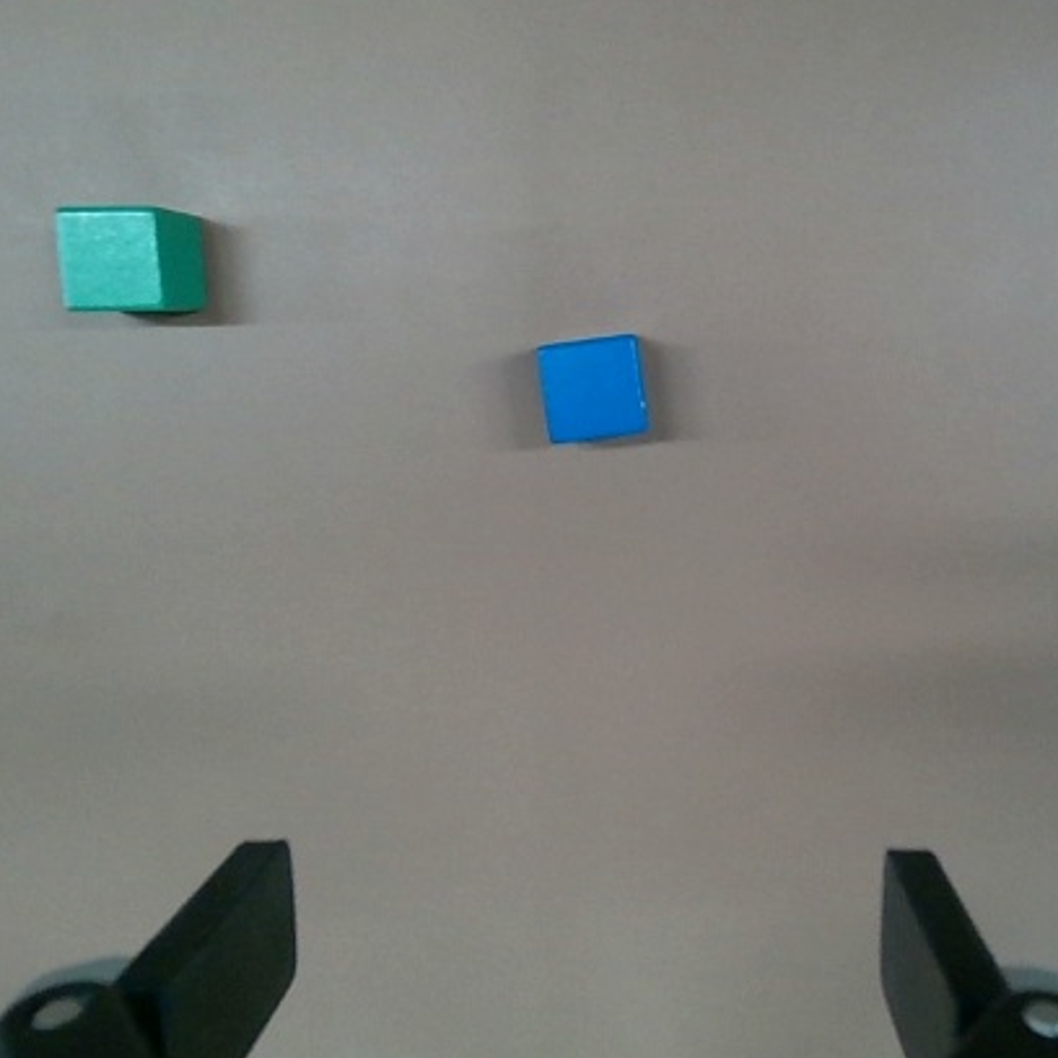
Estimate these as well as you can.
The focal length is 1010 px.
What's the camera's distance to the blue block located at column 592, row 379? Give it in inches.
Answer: 19.9 inches
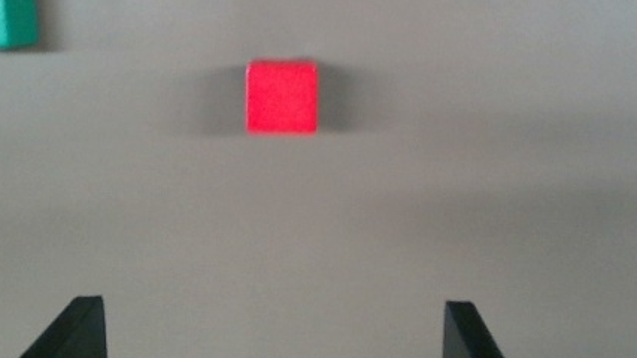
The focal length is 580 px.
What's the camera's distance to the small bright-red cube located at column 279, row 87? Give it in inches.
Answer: 17.4 inches
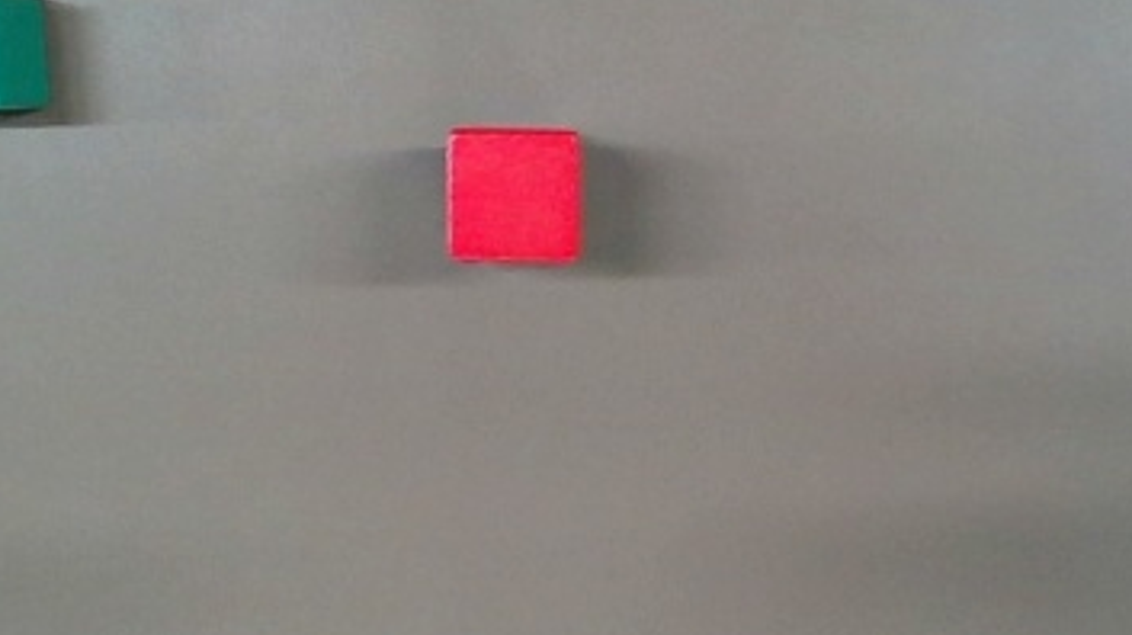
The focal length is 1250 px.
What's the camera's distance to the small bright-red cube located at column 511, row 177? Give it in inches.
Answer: 19.9 inches
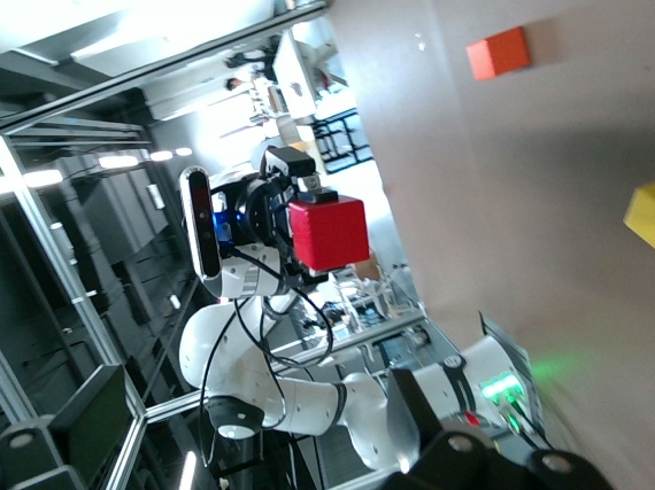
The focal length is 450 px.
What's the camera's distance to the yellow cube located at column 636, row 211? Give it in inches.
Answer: 16.3 inches
